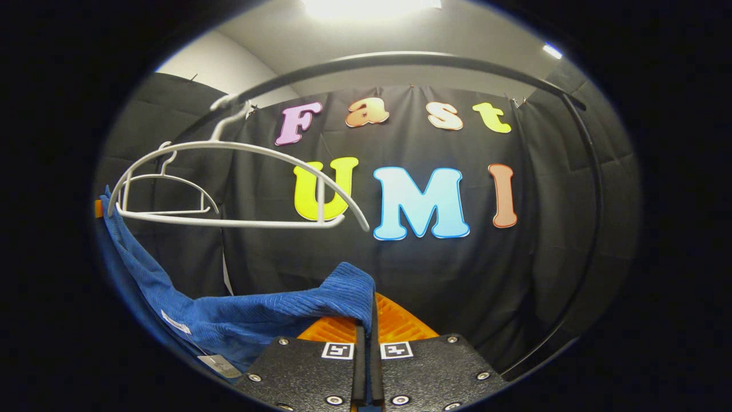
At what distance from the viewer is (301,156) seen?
0.81m

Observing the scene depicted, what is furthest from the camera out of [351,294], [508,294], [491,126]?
[491,126]

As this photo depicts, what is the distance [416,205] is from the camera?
2.110 feet

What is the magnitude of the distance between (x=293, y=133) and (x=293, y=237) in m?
0.61

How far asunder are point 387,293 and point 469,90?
4.449 ft

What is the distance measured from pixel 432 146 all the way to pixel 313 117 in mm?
661

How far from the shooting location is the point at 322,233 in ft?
2.22

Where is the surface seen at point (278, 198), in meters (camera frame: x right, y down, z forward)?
(-0.406, -0.061, 0.761)

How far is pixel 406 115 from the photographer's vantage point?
30.30 inches

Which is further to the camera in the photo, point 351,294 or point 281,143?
point 281,143

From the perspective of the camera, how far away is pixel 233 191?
2.518 feet

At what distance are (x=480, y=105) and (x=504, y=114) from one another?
0.16 m

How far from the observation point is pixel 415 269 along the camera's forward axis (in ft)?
1.99

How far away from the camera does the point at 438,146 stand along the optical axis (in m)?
0.70

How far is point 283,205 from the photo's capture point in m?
0.75

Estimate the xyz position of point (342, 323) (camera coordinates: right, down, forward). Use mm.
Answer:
(-15, 80, 93)

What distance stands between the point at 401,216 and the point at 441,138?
17.09 inches

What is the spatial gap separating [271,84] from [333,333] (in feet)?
0.84

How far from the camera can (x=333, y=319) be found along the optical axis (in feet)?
0.32

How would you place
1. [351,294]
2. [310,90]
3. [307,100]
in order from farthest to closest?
[310,90], [307,100], [351,294]

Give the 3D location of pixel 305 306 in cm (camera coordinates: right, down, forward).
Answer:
(-4.2, 7.4, 10.3)

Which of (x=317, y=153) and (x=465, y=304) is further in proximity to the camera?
(x=317, y=153)

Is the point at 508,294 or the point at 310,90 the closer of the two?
the point at 508,294
